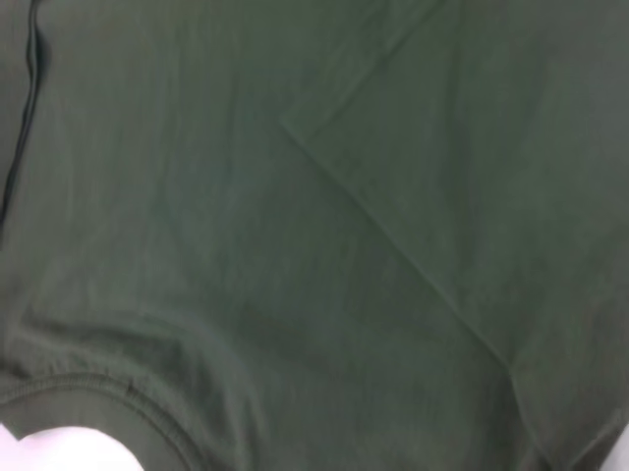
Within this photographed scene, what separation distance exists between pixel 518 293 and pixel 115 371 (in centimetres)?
19.9

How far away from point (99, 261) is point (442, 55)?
0.203 metres

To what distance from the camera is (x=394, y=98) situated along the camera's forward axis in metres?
0.241

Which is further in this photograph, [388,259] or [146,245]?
[146,245]

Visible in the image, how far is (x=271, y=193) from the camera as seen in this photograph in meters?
0.266

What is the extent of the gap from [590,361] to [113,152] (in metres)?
0.254

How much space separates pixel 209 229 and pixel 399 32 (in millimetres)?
122

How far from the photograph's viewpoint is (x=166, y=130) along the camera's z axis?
0.307 m

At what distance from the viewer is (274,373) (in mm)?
250

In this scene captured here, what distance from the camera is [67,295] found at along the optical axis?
12.82 inches

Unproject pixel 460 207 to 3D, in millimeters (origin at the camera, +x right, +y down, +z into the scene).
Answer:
(51, -11, 219)

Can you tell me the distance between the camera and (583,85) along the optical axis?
203 millimetres

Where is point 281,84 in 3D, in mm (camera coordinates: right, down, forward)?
(-18, -70, 272)

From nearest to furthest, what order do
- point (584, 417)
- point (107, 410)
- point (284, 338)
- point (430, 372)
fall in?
point (584, 417)
point (430, 372)
point (284, 338)
point (107, 410)

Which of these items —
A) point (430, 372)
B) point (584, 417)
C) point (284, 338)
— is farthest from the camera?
point (284, 338)

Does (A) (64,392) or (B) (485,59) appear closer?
(B) (485,59)

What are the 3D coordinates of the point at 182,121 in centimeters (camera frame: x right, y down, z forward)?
(-7.0, -5.9, 30.2)

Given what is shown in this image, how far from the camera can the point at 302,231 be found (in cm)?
25.4

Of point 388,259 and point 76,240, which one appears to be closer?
point 388,259

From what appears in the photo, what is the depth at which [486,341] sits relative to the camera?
0.680 feet

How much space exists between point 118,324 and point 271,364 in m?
0.096

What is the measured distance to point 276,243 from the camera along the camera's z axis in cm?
26.0

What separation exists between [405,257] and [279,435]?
0.294 ft
